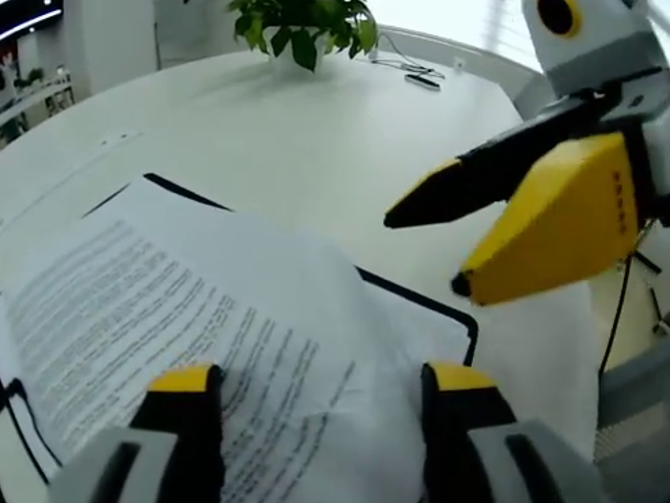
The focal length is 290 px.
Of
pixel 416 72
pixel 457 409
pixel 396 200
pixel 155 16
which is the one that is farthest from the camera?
pixel 155 16

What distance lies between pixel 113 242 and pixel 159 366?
11.1 centimetres

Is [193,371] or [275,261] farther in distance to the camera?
[275,261]

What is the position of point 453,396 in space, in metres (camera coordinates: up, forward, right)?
(-0.049, 0.082, 0.040)

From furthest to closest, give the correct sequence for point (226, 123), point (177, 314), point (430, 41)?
1. point (430, 41)
2. point (226, 123)
3. point (177, 314)

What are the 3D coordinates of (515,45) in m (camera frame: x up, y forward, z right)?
(1.442, 1.342, 1.333)

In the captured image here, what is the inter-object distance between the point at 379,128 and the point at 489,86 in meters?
1.14

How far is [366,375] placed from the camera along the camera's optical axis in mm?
124

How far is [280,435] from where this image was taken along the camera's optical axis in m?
0.10

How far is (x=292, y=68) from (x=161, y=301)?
0.64 m

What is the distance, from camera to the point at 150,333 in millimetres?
125

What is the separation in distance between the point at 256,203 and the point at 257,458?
0.607 feet

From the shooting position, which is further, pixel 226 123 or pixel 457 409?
pixel 226 123

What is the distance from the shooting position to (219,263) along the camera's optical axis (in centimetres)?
16.5

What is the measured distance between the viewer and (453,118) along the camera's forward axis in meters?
0.47

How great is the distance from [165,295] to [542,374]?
23.8 centimetres

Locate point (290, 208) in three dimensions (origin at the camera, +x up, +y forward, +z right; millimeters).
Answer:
(34, 223, -35)

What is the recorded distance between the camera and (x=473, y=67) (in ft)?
5.19

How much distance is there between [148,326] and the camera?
12.7cm

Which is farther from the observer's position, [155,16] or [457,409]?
[155,16]

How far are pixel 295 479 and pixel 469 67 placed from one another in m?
2.30

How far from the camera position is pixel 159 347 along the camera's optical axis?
0.396ft

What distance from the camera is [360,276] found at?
0.18 meters
